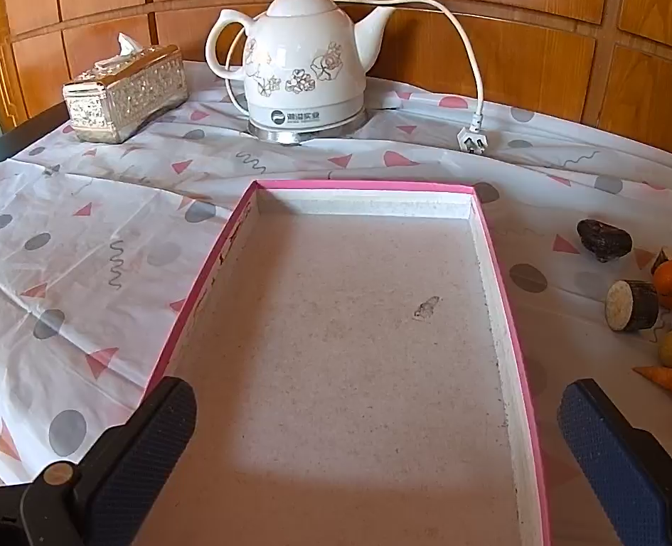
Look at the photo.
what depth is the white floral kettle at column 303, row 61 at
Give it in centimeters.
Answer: The white floral kettle at column 303, row 61 sits about 43.4 cm away.
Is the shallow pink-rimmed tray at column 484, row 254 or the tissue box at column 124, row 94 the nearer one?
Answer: The shallow pink-rimmed tray, it seems.
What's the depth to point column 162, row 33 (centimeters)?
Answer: Point column 162, row 33 sits about 69.7 cm away.
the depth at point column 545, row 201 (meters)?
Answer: That's 0.377 m.
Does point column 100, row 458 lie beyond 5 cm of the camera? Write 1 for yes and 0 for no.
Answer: 1
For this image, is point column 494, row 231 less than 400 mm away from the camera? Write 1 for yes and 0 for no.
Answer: 1
